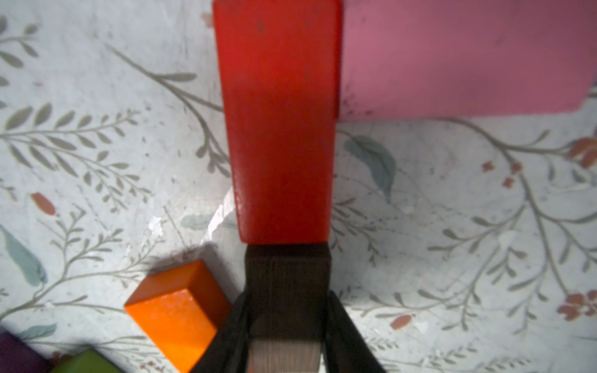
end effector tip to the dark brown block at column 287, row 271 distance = 1.3in
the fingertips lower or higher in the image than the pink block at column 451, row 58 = lower
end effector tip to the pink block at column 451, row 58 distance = 3.8in
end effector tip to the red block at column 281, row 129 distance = 3.0in
